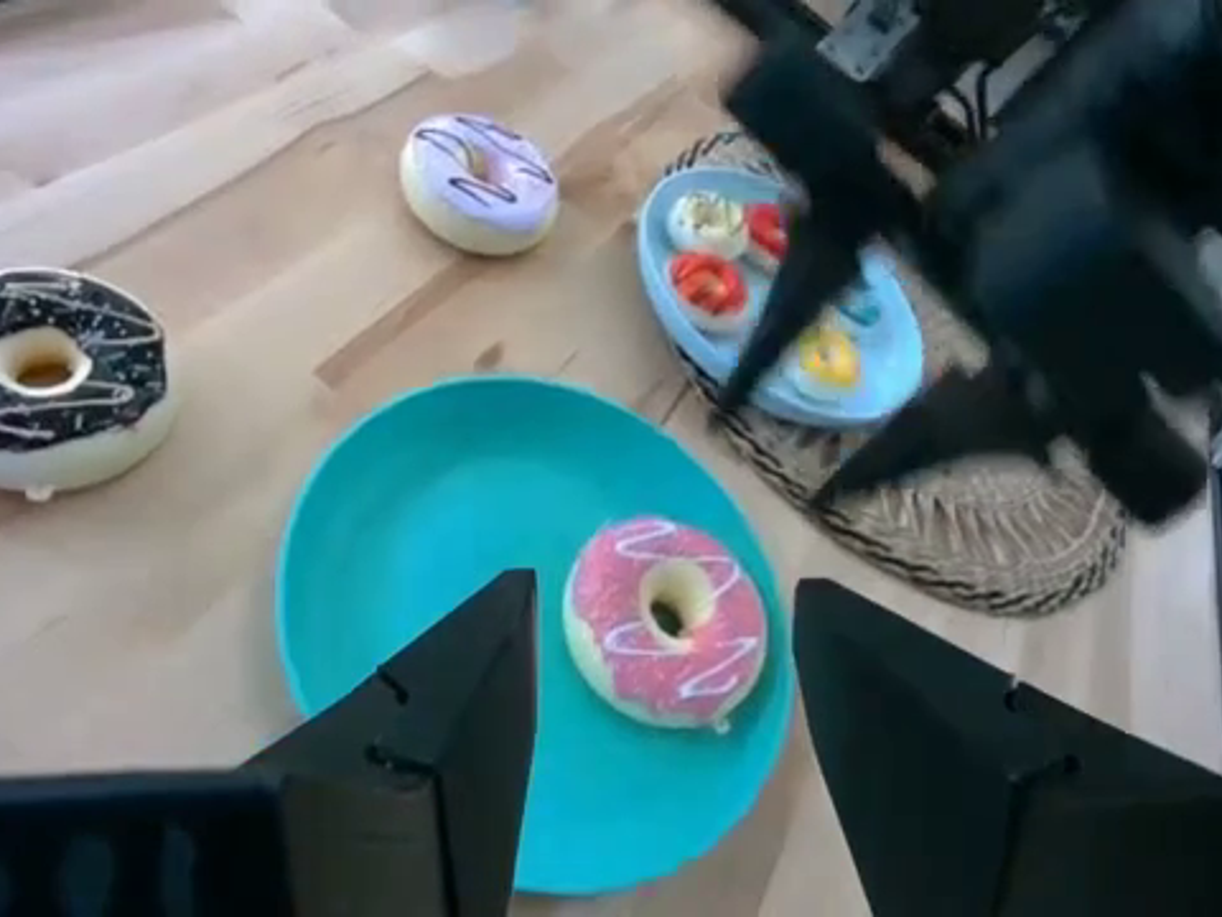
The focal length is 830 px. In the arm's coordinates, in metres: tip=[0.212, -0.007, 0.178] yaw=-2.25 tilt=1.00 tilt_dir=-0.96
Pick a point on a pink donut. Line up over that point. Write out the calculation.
Pink donut: at (668, 620)
Going straight down, the gripper lands at: (392, 851)
Gap right in the image ~ 0.088 m
Gap up in the image ~ 0.084 m
Image right, in the arm's axes = (cos(yaw), sin(yaw)) = (cos(-2.25), sin(-2.25)) = (-0.628, -0.778)
Image up, in the arm's axes = (-sin(yaw), cos(yaw)) = (0.778, -0.628)
Move = gap right * image right + gap up * image up = 0.088 * (-0.628, -0.778) + 0.084 * (0.778, -0.628) = (0.010, -0.121) m
Target = tip + move = (0.212, -0.007) + (0.010, -0.121) = (0.222, -0.128) m
Distance to move = sqrt(0.010**2 + (-0.121)**2) = 0.121 m
Already lined up (within 0.02 m)? 0.121 >= 0.02, so no
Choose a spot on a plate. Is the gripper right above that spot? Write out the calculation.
Plate: at (393, 533)
Going straight down, the gripper lands at: (392, 851)
Gap right in the image ~ -0.017 m
Gap up in the image ~ 0.104 m
Image right, in the arm's axes = (cos(yaw), sin(yaw)) = (cos(-2.25), sin(-2.25)) = (-0.628, -0.778)
Image up, in the arm's axes = (-sin(yaw), cos(yaw)) = (0.778, -0.628)
Move = gap right * image right + gap up * image up = -0.017 * (-0.628, -0.778) + 0.104 * (0.778, -0.628) = (0.092, -0.052) m
Target = tip + move = (0.212, -0.007) + (0.092, -0.052) = (0.304, -0.059) m
Distance to move = sqrt(0.092**2 + (-0.052)**2) = 0.106 m
Lined up (within 0.02 m)? 0.106 >= 0.02, so no
